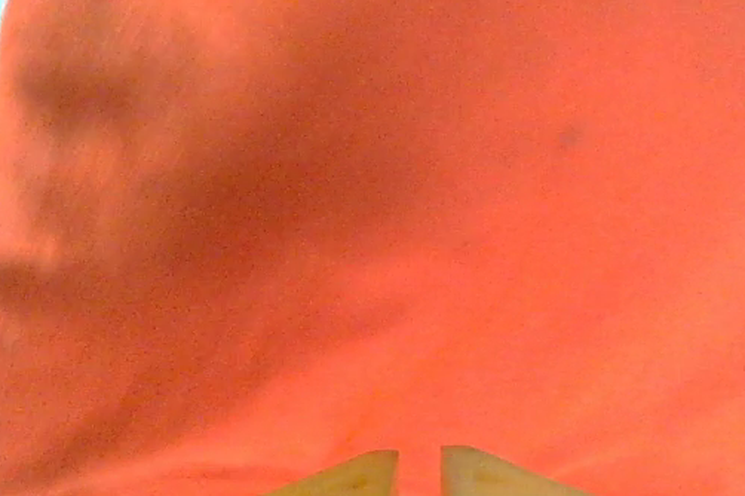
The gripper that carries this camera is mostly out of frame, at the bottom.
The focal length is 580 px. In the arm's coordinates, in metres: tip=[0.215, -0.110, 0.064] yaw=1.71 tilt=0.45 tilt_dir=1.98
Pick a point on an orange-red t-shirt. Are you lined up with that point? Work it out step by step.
Orange-red t-shirt: at (343, 183)
Where the gripper would land: (320, 338)
Error right in the image ≈ 0.008 m
Error up in the image ≈ 0.037 m
Image right, in the arm's axes = (cos(yaw), sin(yaw)) = (cos(1.71), sin(1.71)) = (-0.139, 0.990)
Image up, in the arm's axes = (-sin(yaw), cos(yaw)) = (-0.990, -0.139)
Move = error right × image right + error up × image up = 0.008 × (-0.139, 0.990) + 0.037 × (-0.990, -0.139) = (-0.038, 0.003) m
Goal = tip + move = (0.215, -0.110) + (-0.038, 0.003) = (0.177, -0.107) m
Length of the move = √((-0.038)² + 0.003²) = 0.038 m
Lined up (within 0.02 m)? 0.038 ≥ 0.02, so no
